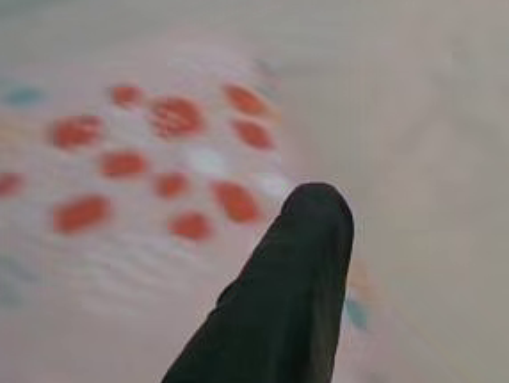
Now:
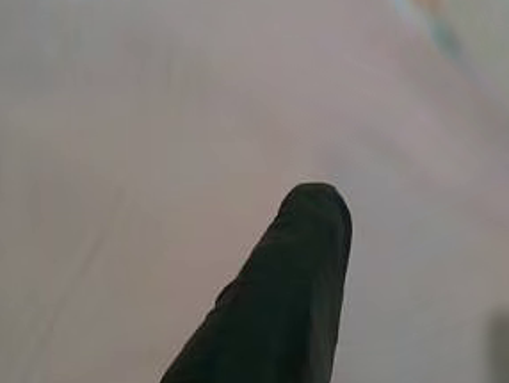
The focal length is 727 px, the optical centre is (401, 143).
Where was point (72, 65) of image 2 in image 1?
[126, 369]
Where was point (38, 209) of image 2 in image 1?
out of view
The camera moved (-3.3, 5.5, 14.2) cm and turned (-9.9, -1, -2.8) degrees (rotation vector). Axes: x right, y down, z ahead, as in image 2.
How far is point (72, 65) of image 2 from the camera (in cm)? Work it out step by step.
In image 1: (126, 369)
Lens distortion: small
With the camera's turn undone = (126, 369) rotated by (9.9, 1, 2.8) degrees = (143, 223)
Parallax in y = 223 − 65 = 158 px
Pixels from centre = 223 − 143 = 80 px
Depth = (focal length × move down − pixels from centre × move ahead) / parallax = (727 × 5.5 − 80 × 14.2) / 158 = (3998.5 − 1136) / 158 = 2862.5 / 158 = 18.1 cm
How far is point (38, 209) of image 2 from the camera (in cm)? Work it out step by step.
In image 1: out of view, so can't triangulate
Estimated depth ≈ 14.7 cm
